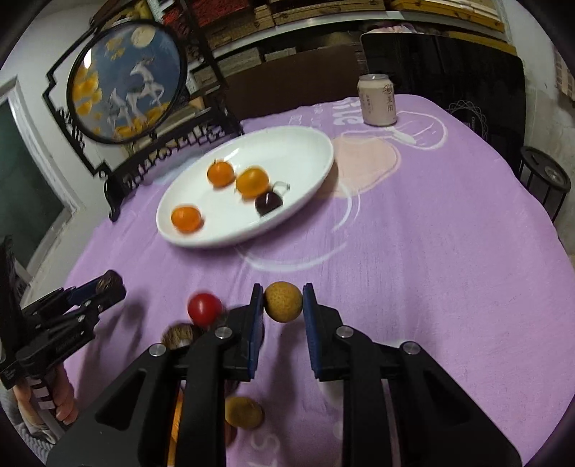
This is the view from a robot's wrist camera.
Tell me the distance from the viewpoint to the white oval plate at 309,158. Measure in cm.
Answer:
28.6 centimetres
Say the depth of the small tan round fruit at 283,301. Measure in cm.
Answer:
12.0 centimetres
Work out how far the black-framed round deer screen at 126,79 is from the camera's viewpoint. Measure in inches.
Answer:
11.4 inches
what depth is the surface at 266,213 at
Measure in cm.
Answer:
21.9 centimetres
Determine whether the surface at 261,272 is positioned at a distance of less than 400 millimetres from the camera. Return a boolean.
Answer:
true
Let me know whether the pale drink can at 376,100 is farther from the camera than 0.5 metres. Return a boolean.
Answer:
false
